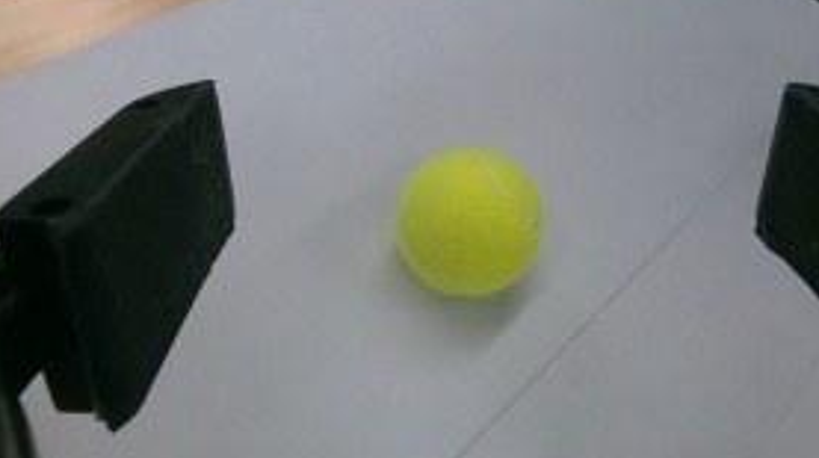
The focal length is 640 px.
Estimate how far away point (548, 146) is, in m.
0.376
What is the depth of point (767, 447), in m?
0.289
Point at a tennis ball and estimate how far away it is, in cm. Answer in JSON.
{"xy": [468, 223], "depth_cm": 26.3}
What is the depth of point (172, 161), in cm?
8.3
